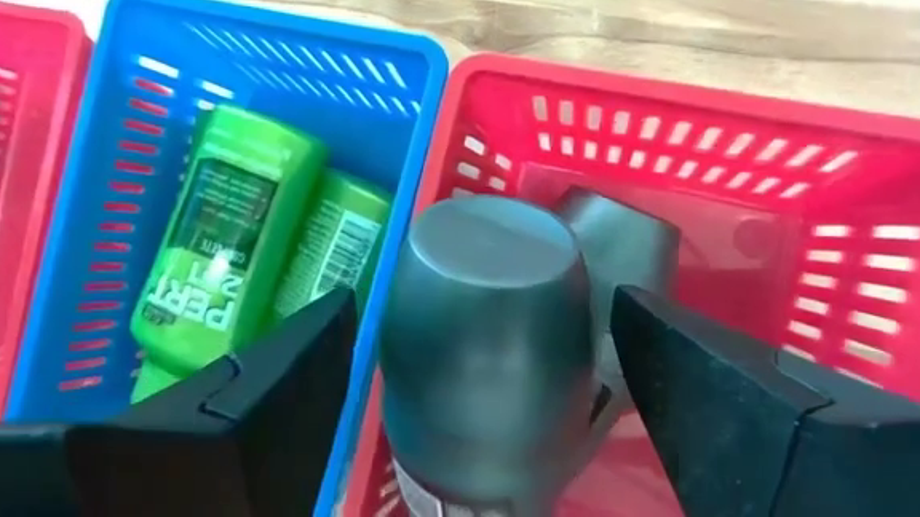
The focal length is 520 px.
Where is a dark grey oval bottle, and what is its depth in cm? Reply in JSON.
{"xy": [486, 348], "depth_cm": 8.6}
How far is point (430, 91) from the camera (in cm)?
13.0
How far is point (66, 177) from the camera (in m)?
0.16
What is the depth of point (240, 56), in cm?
17.2
